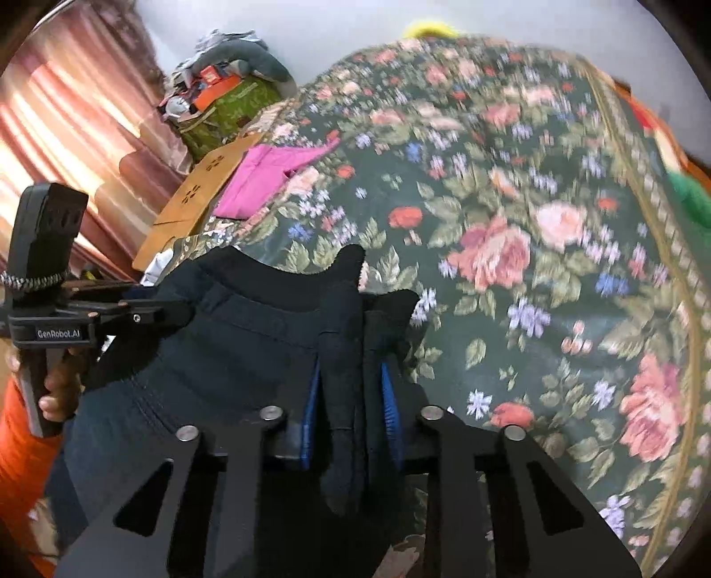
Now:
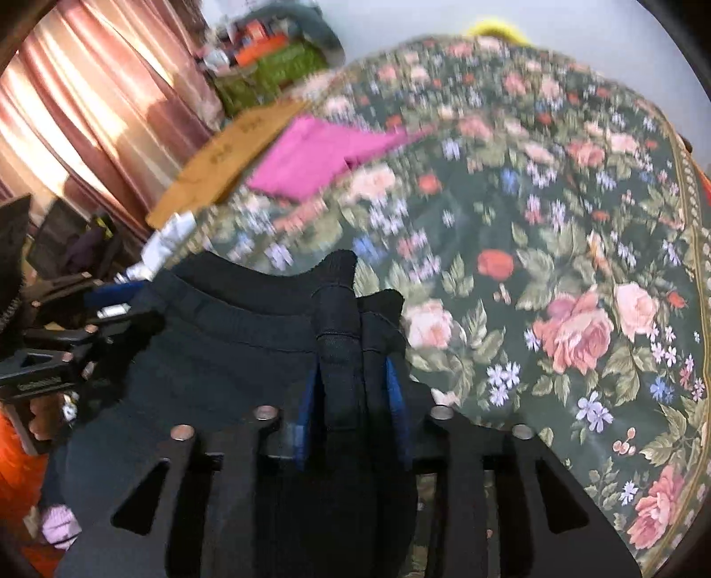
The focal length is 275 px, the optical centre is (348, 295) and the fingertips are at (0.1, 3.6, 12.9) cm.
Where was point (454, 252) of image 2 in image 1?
[368, 217]
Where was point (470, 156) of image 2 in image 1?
[377, 141]
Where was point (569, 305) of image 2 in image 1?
[481, 233]
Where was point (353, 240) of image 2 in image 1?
[288, 228]
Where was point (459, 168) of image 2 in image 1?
[369, 152]
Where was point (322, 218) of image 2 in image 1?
[264, 218]
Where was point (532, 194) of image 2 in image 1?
[434, 155]
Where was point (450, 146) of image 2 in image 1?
[362, 138]
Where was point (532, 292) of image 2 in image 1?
[442, 231]
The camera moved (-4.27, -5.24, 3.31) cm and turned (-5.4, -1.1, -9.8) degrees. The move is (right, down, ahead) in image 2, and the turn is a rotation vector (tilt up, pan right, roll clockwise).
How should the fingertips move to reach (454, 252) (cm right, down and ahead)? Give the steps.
In image 1: (368, 217)
Lens distortion: too large to triangulate
Depth ≈ 18.7 cm
Right of the camera ≈ 7.7 cm
Down from the camera ≈ -3.1 cm
Offset = (right, down, depth) − fingertips = (7.7, -3.1, 18.7) − (0.1, 3.6, 12.9) = (7.6, -6.7, 5.8) cm
If I closed now, would that point be between the fingertips? no
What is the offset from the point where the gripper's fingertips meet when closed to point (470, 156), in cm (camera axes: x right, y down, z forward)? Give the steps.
In image 1: (377, 141)
Lens distortion: too large to triangulate
Depth ≈ 20.4 cm
Right of the camera ≈ 10.9 cm
Down from the camera ≈ -12.3 cm
Offset = (right, down, depth) − fingertips = (10.9, -12.3, 20.4) − (0.1, 3.6, 12.9) = (10.8, -15.9, 7.5) cm
If I closed now, would that point be between the fingertips? no
